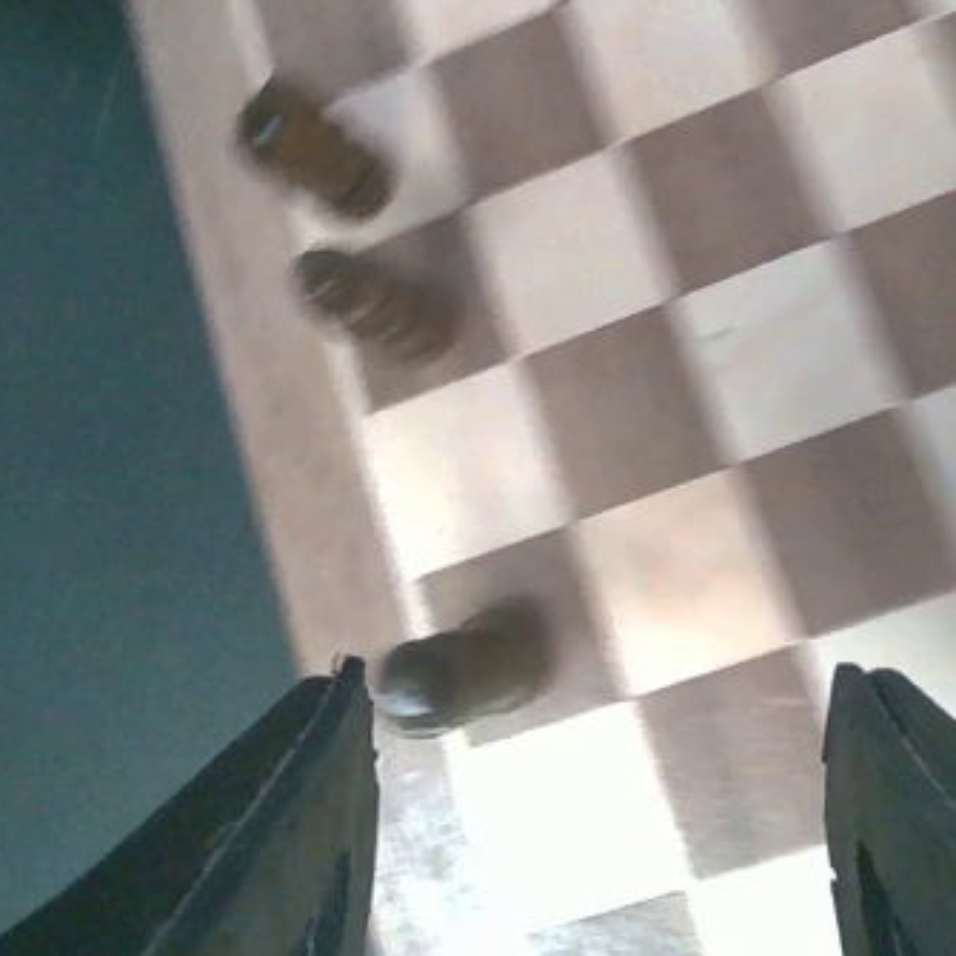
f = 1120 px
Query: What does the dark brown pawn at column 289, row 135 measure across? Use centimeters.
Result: 1.2 centimeters
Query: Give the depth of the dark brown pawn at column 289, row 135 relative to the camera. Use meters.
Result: 0.178 meters
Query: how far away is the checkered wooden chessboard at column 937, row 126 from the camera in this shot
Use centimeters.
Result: 19.0 centimeters
